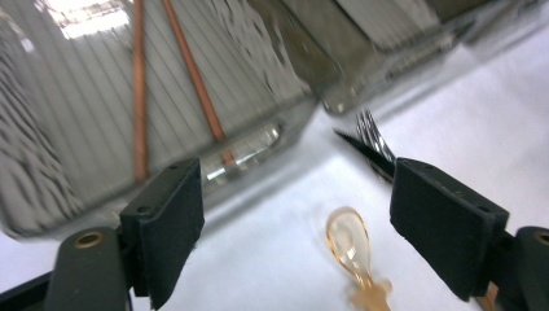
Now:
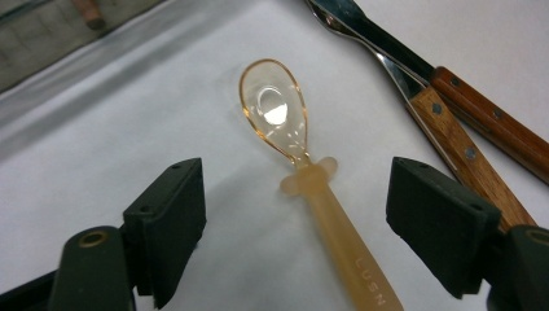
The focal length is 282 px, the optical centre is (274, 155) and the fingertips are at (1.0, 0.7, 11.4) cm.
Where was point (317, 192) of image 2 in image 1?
[378, 306]
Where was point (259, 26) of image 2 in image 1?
[336, 177]
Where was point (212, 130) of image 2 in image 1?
[302, 250]
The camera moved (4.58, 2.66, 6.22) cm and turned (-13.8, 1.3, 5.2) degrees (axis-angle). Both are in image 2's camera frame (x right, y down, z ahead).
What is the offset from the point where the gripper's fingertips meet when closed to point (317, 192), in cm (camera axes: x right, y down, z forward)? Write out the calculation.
In image 1: (378, 306)
Lens distortion: small
With the camera's turn undone = (378, 306) rotated by (13.8, -1.3, -5.2) degrees = (371, 218)
Parallax in x = 371 − 317 = 54 px
Pixels from centre = 371 − 274 = 97 px
Depth = (focal length × move right − pixels from centre × move ahead) / parallax = (282 × 4.58 − 97 × 6.22) / 54 = (1291.56 − 603.34) / 54 = 688.22 / 54 = 12.7 cm
Right of the camera = (x − centre x) × depth / focal length = (317 − 274) × 12.7 / 282 = 1.9 cm
Down from the camera = (y − centre y) × depth / focal length = (192 − 155) × 12.7 / 282 = 1.7 cm
From the fingertips = (right, down, depth) − fingertips = (1.9, 1.7, 12.7) − (1.0, 0.7, 11.4) = (0.9, 1.0, 1.3) cm
If I closed now, would that point be between the fingertips? maybe
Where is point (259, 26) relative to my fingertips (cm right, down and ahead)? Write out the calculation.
In image 1: (336, 177)
Lens distortion: small
With the camera's turn undone = (336, 177) rotated by (13.8, -1.3, -5.2) degrees = (329, 103)
Parallax in y = 103 − 26 = 77 px
Pixels from centre = 103 − 155 = -52 px
Depth = (focal length × move down − pixels from centre × move ahead) / parallax = (282 × 2.66 − (-52) × 6.22) / 77 = (750.12 − (-323.44)) / 77 = 1073.56 / 77 = 13.9 cm
Right of the camera = (x − centre x) × depth / focal length = (259 − 274) × 13.9 / 282 = -0.7 cm
Down from the camera = (y − centre y) × depth / focal length = (26 − 155) × 13.9 / 282 = -6.4 cm
From the fingertips = (right, down, depth) − fingertips = (-0.7, -6.4, 13.9) − (1.0, 0.7, 11.4) = (-1.7, -7.1, 2.5) cm
If I closed now, would that point be between the fingertips? no
